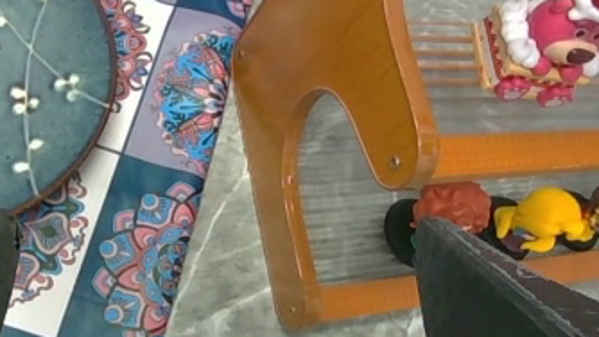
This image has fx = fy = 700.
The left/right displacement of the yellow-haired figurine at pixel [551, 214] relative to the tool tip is 0.193 metres right.
